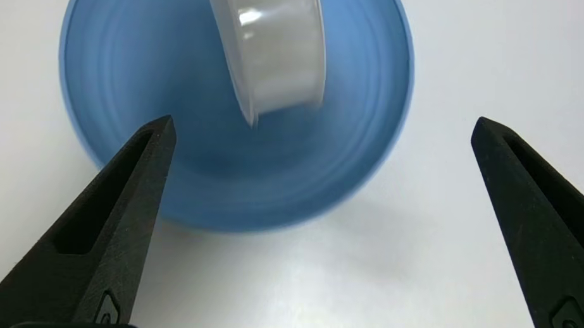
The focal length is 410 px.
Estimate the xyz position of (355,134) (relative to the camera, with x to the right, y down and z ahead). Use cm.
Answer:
(4.0, -1.9, 25.6)

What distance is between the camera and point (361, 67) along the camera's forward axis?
0.267 metres

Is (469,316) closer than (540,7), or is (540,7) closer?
(469,316)

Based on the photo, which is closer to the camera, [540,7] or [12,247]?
[12,247]

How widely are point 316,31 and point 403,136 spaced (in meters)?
0.126

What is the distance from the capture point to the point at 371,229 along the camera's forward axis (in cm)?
26.4

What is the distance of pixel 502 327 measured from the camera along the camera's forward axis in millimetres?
268

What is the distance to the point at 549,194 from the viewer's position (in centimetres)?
9.1

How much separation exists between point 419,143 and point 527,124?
8.1cm

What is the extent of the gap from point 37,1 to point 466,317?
13.37 inches

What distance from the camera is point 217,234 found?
25.1cm

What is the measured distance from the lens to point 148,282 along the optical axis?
244 millimetres

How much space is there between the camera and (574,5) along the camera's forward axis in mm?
302

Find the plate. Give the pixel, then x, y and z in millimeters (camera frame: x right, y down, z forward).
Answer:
(119,64), at (-107, -62, 249)

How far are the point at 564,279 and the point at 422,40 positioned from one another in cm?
23.5

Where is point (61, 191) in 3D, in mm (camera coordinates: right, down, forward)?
(-137, 16, 243)

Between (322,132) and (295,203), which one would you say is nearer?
(295,203)

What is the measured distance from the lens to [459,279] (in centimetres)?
26.8
